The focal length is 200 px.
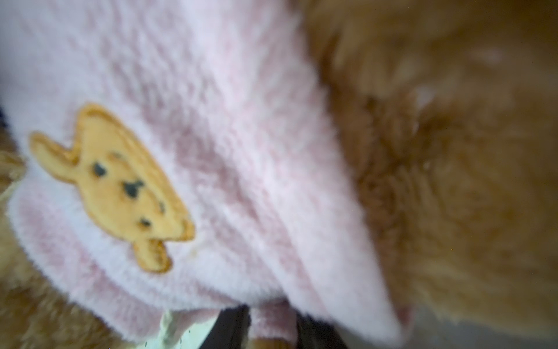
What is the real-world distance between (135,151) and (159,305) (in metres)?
0.070

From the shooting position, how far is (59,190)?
64 millimetres

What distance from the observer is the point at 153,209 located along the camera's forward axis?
61 mm

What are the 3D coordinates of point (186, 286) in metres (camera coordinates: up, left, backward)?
(-0.044, 0.033, -0.076)

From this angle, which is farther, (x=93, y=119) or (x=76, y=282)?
(x=76, y=282)

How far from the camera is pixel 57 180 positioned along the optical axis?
0.062 metres

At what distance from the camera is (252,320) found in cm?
7.1

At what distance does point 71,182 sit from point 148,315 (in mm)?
67

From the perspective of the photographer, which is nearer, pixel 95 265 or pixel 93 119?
pixel 93 119

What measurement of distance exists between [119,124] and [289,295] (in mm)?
67

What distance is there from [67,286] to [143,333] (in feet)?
0.123

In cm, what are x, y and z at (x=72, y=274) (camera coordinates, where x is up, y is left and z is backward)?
(-4.1, 7.9, -7.8)

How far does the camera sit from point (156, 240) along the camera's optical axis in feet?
0.221

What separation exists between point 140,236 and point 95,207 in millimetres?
16

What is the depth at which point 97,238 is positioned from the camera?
0.070 metres

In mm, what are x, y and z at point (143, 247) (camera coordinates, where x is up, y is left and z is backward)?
(-28, 45, -70)

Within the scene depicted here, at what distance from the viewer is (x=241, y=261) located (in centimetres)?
6.4

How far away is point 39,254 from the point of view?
0.248ft

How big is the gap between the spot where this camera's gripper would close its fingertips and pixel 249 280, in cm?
3.3

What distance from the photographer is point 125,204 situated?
0.062 meters

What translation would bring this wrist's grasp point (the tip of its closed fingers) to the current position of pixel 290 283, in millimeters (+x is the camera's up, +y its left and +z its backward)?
(17, -7, 35)

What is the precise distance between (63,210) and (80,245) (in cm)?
1.5
